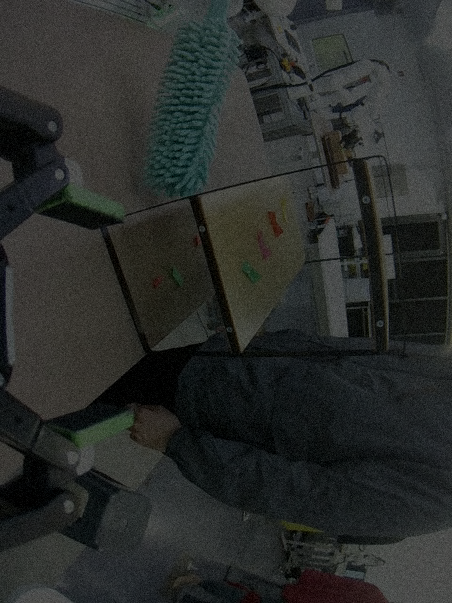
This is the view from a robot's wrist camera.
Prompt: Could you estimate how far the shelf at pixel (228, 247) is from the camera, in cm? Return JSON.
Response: {"answer_cm": 42.4}

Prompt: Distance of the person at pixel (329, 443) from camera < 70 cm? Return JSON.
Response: {"answer": true}

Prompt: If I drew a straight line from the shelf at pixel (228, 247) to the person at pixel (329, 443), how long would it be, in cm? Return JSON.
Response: {"answer_cm": 30.9}

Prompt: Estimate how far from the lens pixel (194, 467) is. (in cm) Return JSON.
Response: {"answer_cm": 45.4}

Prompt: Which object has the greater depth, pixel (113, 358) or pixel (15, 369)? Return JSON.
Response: {"answer": "pixel (113, 358)"}

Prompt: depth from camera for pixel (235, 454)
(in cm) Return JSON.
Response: {"answer_cm": 45.6}

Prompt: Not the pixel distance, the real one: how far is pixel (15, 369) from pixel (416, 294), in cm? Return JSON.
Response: {"answer_cm": 734.2}

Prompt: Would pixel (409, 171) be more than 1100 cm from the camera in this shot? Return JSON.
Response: {"answer": false}

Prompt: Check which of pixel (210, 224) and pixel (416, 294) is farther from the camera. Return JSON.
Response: {"answer": "pixel (416, 294)"}

